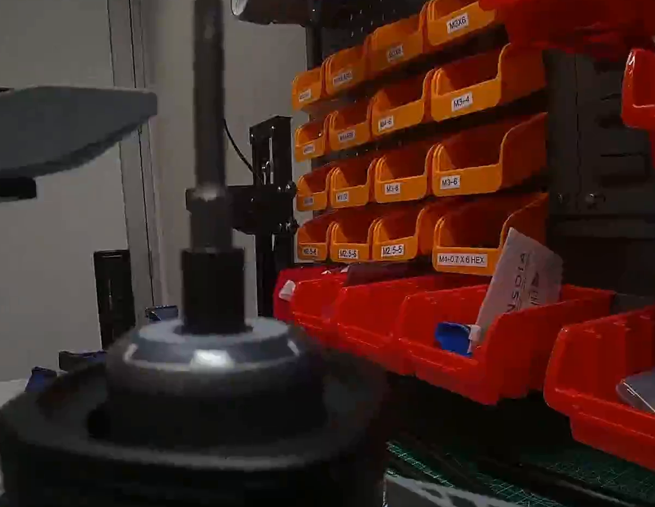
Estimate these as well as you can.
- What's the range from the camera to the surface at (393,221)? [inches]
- 26.7 in
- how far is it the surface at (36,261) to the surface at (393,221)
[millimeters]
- 1941 mm
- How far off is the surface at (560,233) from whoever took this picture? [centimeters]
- 55.2 cm
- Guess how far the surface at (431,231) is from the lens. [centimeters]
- 60.1 cm
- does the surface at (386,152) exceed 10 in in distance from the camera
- yes
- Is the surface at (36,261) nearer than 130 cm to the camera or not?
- no
